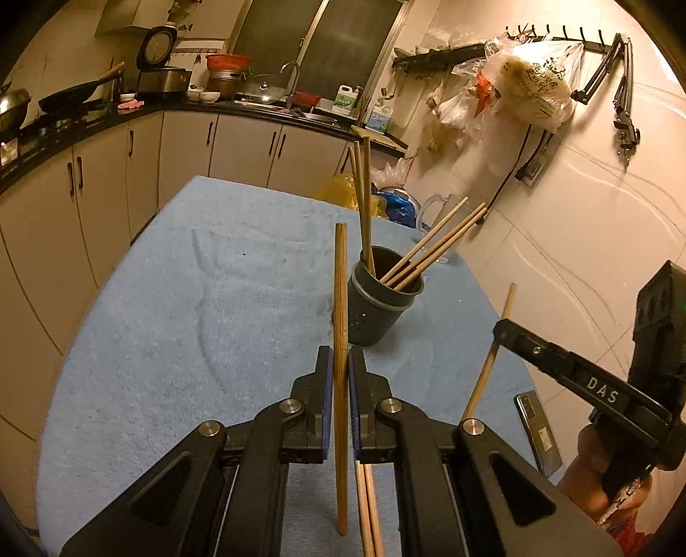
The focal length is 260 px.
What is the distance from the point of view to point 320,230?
19.50 inches

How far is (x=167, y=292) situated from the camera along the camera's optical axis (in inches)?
10.56

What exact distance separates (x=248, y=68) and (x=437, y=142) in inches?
50.64

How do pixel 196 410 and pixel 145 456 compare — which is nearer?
pixel 145 456

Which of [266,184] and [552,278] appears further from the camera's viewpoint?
[266,184]

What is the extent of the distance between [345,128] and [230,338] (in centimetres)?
148.8

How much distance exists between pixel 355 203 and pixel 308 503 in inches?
31.56

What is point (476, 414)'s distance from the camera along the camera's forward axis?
11.45 inches

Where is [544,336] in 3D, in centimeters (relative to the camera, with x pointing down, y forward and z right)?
(12.3, 48.6, 49.2)

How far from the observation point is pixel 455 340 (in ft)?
1.291

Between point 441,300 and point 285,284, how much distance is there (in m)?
0.289

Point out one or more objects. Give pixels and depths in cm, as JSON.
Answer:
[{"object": "dark round holder", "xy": [377, 306], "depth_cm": 27.7}]

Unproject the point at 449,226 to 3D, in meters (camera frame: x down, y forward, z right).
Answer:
(-0.130, 0.537, 0.239)

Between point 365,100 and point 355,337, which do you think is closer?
point 355,337

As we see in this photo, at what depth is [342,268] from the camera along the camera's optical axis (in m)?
0.144

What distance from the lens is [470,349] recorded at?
0.390m

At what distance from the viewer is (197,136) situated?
112.3cm

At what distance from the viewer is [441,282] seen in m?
0.518
